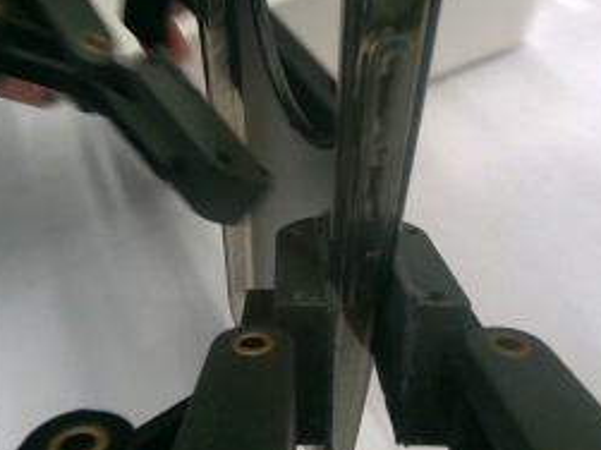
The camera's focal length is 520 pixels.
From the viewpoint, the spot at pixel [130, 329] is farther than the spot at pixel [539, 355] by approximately 192 millimeters.
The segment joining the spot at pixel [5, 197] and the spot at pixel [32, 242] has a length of 48 millimeters.
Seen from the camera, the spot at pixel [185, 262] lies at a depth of 280 millimeters.
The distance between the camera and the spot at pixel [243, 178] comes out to 118 millimeters.
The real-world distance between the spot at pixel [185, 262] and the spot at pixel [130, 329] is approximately 45 millimeters.
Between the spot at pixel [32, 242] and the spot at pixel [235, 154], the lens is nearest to the spot at pixel [235, 154].
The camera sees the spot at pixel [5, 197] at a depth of 330 millimeters.
